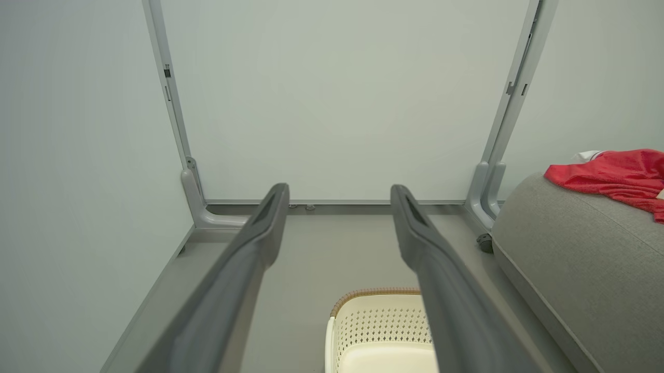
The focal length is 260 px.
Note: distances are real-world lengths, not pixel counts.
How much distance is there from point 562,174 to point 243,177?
840 mm

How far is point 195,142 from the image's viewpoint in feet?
2.479

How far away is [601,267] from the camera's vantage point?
413 millimetres

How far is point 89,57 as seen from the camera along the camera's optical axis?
0.369 meters

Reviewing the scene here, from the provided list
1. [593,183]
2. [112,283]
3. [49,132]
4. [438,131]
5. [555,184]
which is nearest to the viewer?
[49,132]

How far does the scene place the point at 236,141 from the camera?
0.764 meters

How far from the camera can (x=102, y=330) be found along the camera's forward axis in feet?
1.322

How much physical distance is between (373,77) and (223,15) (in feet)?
1.351

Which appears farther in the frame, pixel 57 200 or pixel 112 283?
pixel 112 283

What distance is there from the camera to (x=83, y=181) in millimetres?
372

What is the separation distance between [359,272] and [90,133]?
659 mm

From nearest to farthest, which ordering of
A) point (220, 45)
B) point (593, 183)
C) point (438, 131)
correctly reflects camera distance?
point (593, 183)
point (220, 45)
point (438, 131)

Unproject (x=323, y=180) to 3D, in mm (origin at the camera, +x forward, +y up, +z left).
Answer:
(848, -3, 26)

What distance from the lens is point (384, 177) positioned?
85.9cm

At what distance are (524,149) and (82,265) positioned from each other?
1.161m

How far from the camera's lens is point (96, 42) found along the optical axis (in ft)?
1.248

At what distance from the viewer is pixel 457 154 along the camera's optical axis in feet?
2.742

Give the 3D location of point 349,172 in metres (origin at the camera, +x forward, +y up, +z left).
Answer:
(0.843, 0.021, -0.060)

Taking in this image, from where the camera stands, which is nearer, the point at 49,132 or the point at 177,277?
the point at 49,132

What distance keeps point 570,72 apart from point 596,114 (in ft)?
0.655

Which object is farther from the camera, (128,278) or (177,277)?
(177,277)

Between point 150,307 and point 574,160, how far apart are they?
3.508 ft

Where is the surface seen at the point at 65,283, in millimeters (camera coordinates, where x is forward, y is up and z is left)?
(340, -149, 381)
